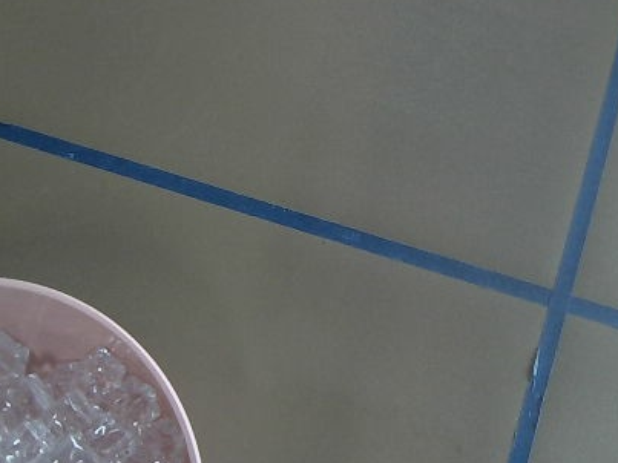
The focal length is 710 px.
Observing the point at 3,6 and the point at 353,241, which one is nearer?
the point at 353,241

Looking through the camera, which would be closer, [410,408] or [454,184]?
[410,408]

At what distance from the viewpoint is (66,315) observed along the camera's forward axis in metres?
0.32

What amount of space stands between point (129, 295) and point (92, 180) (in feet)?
0.23

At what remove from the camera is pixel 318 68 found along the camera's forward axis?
421 millimetres

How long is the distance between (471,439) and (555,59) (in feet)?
0.74

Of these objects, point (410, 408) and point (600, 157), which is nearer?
point (410, 408)

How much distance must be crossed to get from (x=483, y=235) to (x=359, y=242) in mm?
70

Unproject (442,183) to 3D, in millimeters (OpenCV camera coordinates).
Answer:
(76, -28, 402)

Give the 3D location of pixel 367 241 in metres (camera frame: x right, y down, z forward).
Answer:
(0.033, 0.006, 0.396)

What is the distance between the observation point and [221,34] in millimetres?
429

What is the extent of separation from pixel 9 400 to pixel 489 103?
30.1 centimetres

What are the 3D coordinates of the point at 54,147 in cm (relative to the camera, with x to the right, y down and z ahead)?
(-14.6, -4.8, 41.8)

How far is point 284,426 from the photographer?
1.234ft

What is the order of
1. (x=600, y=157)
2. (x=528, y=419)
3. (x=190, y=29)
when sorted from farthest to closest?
1. (x=190, y=29)
2. (x=600, y=157)
3. (x=528, y=419)

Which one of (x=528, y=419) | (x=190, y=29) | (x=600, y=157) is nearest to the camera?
(x=528, y=419)

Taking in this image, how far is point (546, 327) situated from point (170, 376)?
0.21 meters

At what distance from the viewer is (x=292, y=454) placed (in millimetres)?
373

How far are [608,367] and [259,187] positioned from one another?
21.6 centimetres

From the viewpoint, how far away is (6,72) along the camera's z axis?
430 mm

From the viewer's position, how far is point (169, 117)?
41.9 centimetres

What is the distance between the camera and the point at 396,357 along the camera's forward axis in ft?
1.25

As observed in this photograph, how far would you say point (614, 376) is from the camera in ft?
1.22
